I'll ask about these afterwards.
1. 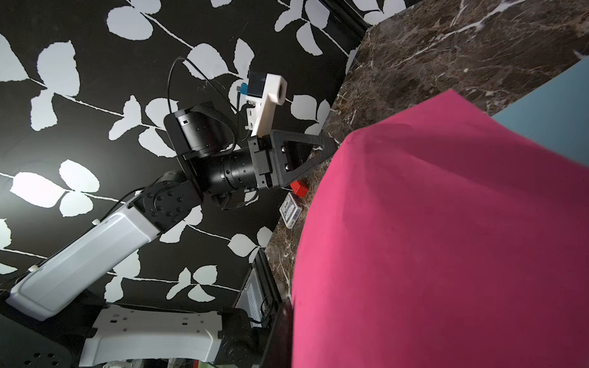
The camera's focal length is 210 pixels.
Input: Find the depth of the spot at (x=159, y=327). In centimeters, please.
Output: ~33.1 centimeters
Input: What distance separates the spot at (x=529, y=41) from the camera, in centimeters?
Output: ~26.6 centimeters
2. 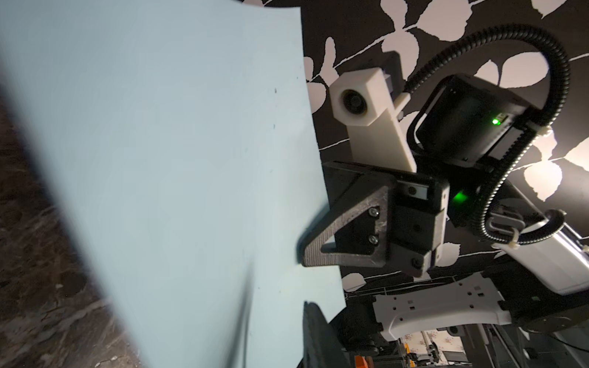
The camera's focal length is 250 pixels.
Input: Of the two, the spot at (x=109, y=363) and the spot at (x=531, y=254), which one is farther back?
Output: the spot at (x=531, y=254)
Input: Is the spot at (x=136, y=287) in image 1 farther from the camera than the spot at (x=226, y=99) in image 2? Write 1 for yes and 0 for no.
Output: 1
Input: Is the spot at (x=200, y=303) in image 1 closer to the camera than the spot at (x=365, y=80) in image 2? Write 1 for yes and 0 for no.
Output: 0
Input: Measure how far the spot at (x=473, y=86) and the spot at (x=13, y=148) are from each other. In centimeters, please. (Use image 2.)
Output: ~31.7 centimeters
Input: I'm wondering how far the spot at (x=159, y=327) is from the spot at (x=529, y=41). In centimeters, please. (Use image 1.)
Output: ~63.3 centimeters
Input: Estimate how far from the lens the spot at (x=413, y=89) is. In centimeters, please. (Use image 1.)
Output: ~39.3 centimeters
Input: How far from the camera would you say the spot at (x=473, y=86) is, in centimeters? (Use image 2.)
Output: ~18.8 centimeters
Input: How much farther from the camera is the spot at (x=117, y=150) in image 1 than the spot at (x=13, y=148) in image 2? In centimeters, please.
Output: 37.9 centimeters
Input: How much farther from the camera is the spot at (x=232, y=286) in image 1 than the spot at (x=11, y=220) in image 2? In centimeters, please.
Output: 60.6 centimeters
